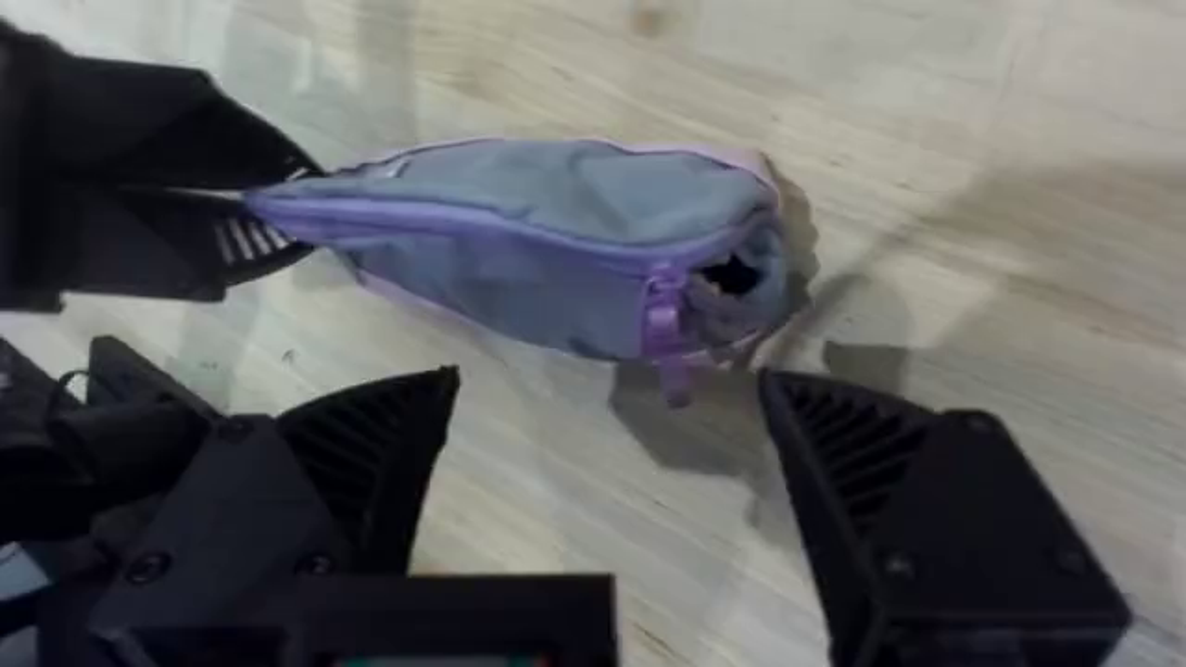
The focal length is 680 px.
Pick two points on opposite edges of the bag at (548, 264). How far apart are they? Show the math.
True span ≈ 16.0 cm
Edges: (342, 251), (785, 281)
Span in pixels = √((785 − 342)² + (281 − 251)²) = 444 px
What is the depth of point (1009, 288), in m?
0.228
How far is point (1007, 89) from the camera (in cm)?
22.2
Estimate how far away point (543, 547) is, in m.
0.333
